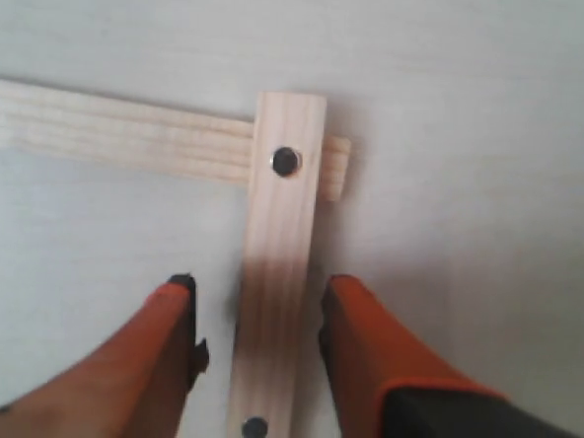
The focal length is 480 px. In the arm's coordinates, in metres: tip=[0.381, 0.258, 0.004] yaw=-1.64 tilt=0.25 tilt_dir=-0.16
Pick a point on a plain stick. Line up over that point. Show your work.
Plain stick: pixel (102, 133)
Where the gripper would land: (264, 306)
Offset right in the picture ≈ -0.041 m
Offset up in the picture ≈ 0.042 m
Picture right, in the arm's axes = (cos(yaw), sin(yaw)) = (cos(-1.64), sin(-1.64)) = (-0.069, -0.998)
Picture up, in the arm's axes = (-sin(yaw), cos(yaw)) = (0.998, -0.069)
Move = offset right × picture right + offset up × picture up = -0.041 × (-0.069, -0.998) + 0.042 × (0.998, -0.069) = (0.045, 0.038) m
New position = tip + move = (0.381, 0.258) + (0.045, 0.038) = (0.426, 0.296) m
Distance to move = √(0.045² + 0.038²) = 0.059 m
Lined up already (within 0.02 m)? 0.059 ≥ 0.02, so no
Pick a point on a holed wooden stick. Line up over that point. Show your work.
Holed wooden stick: pixel (283, 252)
Where the gripper would land: (264, 306)
Offset right in the picture ≈ 0.005 m
Offset up in the picture ≈ 0.013 m
Picture right, in the arm's axes = (cos(yaw), sin(yaw)) = (cos(-1.64), sin(-1.64)) = (-0.069, -0.998)
Picture up, in the arm's axes = (-sin(yaw), cos(yaw)) = (0.998, -0.069)
Move = offset right × picture right + offset up × picture up = 0.005 × (-0.069, -0.998) + 0.013 × (0.998, -0.069) = (0.013, -0.006) m
New position = tip + move = (0.381, 0.258) + (0.013, -0.006) = (0.394, 0.252) m
Distance to move = √(0.013² + (-0.006)²) = 0.014 m
Lined up already (within 0.02 m)? 0.014 < 0.02, so yes
